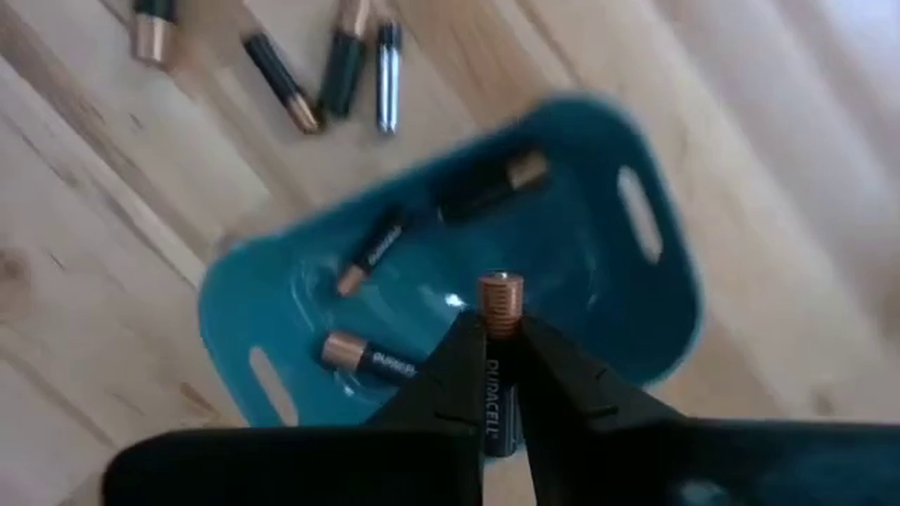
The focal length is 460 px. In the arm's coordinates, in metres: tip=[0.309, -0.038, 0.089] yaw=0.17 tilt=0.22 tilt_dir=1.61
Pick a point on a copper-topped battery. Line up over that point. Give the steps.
Copper-topped battery: pixel (498, 326)
Where the gripper would land: (475, 266)
Gap right in the image ≈ -0.002 m
Gap up in the image ≈ 0.005 m (as if seen from straight overhead; perspective puts the point's pixel below the landing spot)
Image right, in the arm's axes = (cos(yaw), sin(yaw)) = (cos(0.17), sin(0.17)) = (0.986, 0.169)
Image up, in the arm's axes = (-sin(yaw), cos(yaw)) = (-0.169, 0.986)
Move = gap right × image right + gap up × image up = -0.002 × (0.986, 0.169) + 0.005 × (-0.169, 0.986) = (-0.003, 0.005) m
Goal = tip + move = (0.309, -0.038) + (-0.003, 0.005) = (0.306, -0.033) m
Distance to move = √((-0.003)² + 0.005²) = 0.006 m
Lined up to begin with (within 0.02 m)? 0.006 < 0.02, so yes
